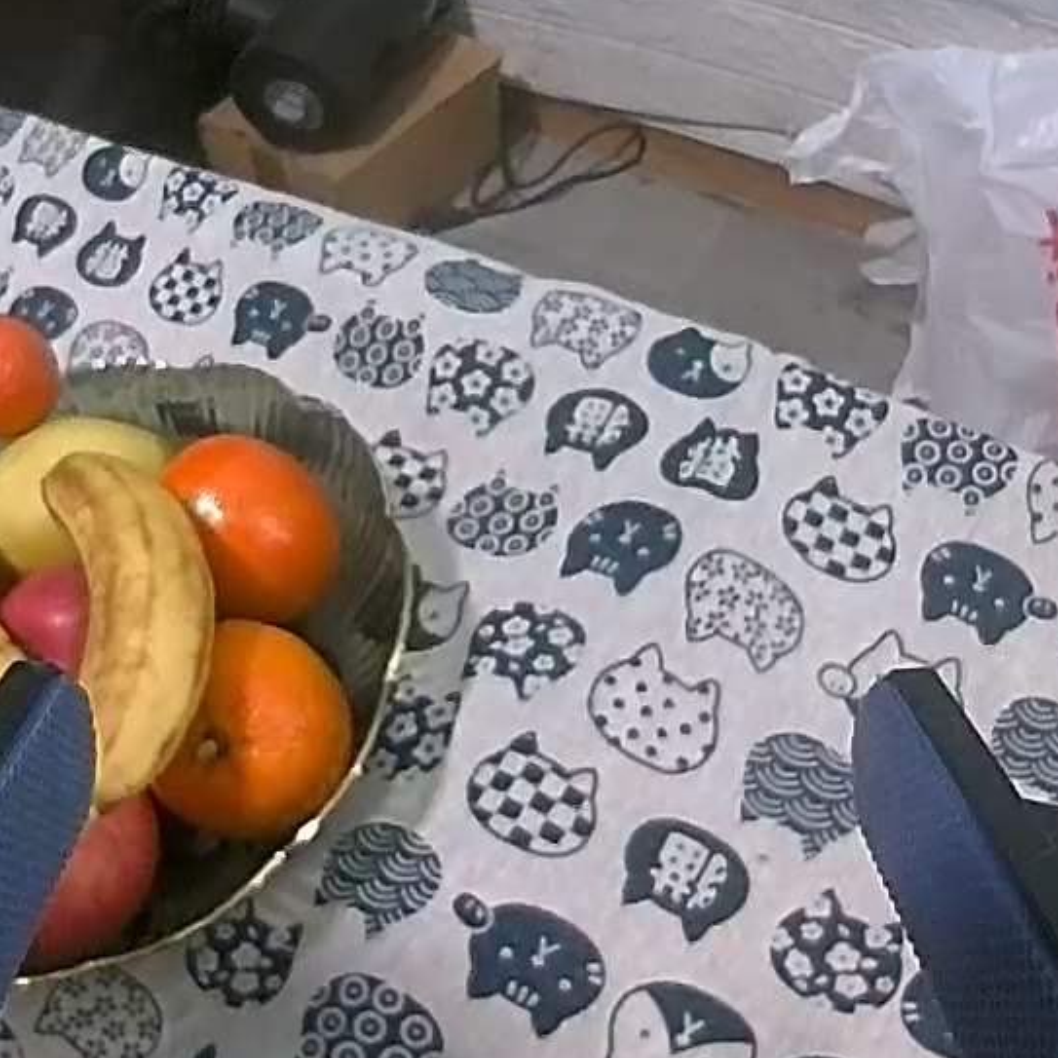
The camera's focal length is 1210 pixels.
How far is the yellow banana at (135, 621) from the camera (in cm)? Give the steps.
True size ≈ 3.5 cm
Endpoints: (87, 630), (214, 608)
Size in pixels = √((214 - 87)² + (630 - 608)²) = 129 px
Distance from the camera = focal length × true size / size in pixels = 1210 × 3.5 / 129 = 32.8 cm
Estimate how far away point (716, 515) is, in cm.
39.4
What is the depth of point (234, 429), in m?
0.44
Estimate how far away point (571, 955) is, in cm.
31.5
